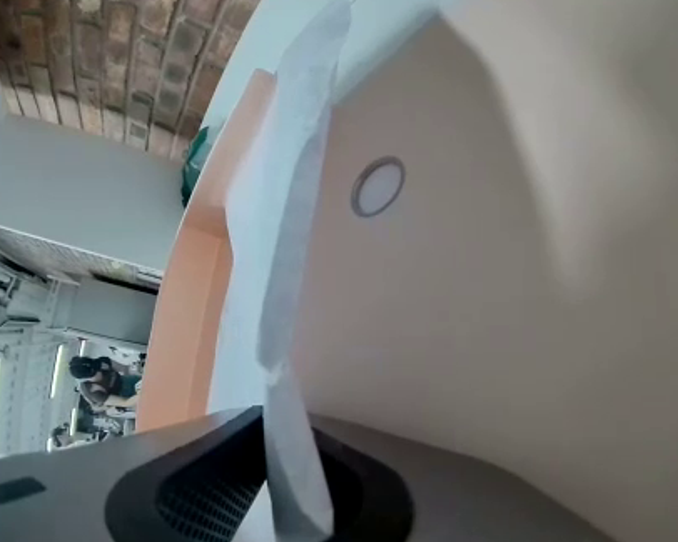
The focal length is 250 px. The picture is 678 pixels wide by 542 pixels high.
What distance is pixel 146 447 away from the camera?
0.050 m

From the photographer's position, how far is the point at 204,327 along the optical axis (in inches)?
8.46

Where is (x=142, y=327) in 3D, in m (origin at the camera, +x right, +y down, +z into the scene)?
(-1.784, 0.516, 1.830)

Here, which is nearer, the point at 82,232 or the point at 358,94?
the point at 358,94

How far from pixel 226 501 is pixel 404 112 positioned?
173mm

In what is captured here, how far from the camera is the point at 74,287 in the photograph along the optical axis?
73.25 inches

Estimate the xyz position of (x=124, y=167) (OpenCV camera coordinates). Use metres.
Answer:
(-0.398, -0.214, 0.359)

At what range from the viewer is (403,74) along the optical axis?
11.5cm

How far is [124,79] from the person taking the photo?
29.5cm

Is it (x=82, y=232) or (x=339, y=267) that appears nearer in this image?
(x=339, y=267)

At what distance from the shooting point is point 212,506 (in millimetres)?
56

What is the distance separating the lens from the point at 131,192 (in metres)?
0.362

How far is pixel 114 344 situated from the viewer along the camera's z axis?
65.30 inches

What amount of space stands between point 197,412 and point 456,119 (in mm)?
272

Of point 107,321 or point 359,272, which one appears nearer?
point 359,272

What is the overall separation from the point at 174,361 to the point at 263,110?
0.222 metres

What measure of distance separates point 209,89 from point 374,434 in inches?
20.83
